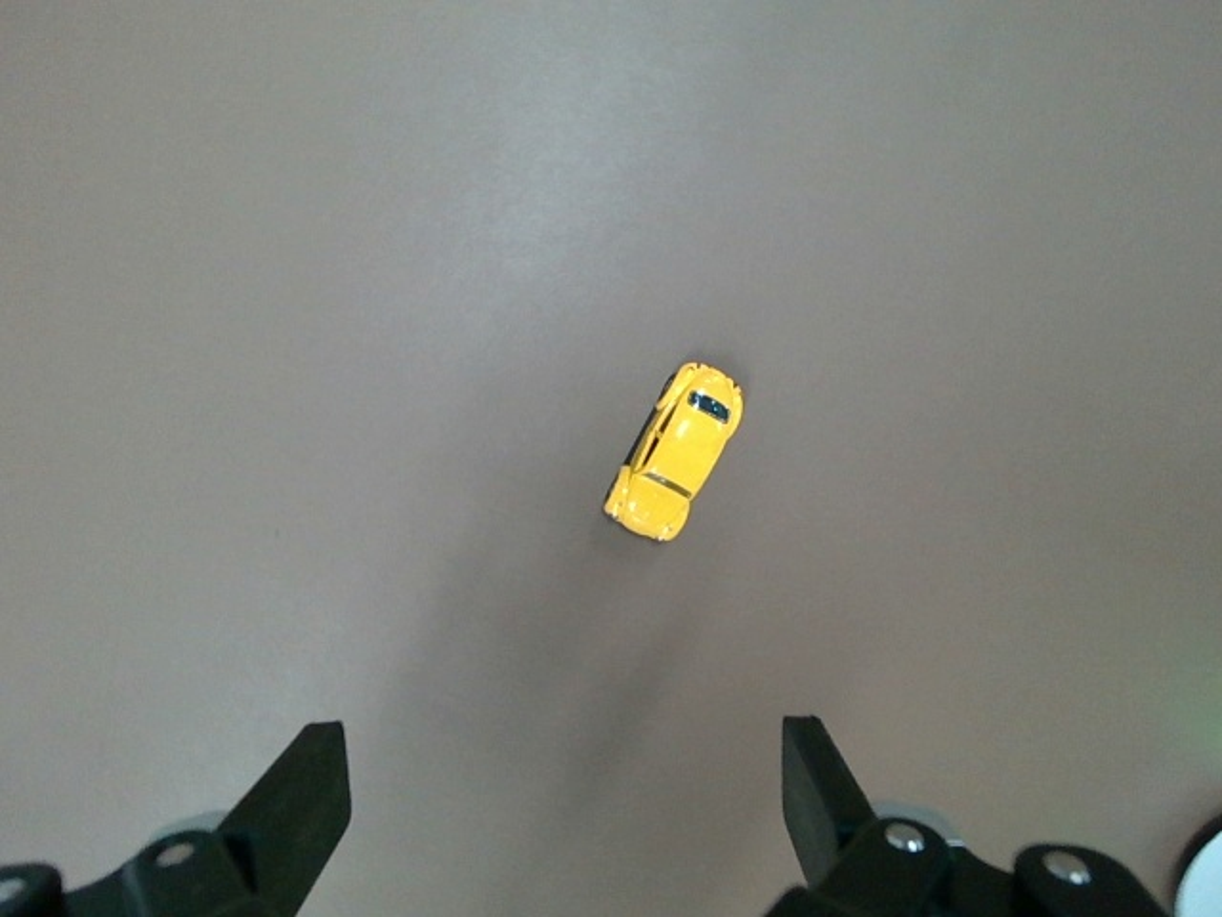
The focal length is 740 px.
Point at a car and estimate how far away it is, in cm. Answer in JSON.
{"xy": [674, 451], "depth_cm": 41.4}
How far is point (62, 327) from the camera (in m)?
0.407
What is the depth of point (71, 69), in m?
0.382
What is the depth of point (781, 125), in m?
0.415
